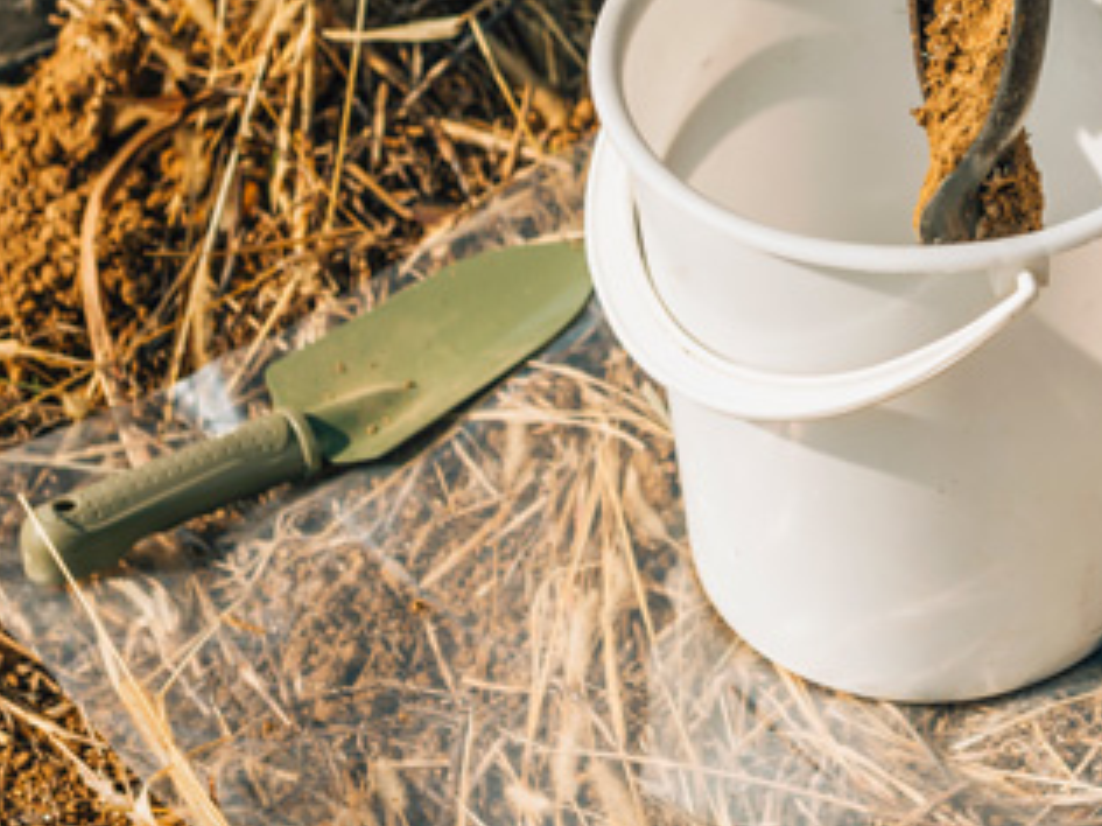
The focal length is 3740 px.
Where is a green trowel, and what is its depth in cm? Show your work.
Location: (330, 404)
Edge pixels: (22, 565), (582, 264)
Apparent size = sqrt((582 - 22)**2 + (565 - 264)**2) = 636 px
Real size ~ 27.5 cm
Depth = focal length * real size / apparent size = 3740 * 27.5 / 636 = 161.7 cm
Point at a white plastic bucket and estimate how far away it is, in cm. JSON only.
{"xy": [886, 344], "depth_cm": 136.1}
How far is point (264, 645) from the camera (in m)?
1.52
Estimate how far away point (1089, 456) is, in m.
1.42
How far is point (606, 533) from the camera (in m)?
1.56
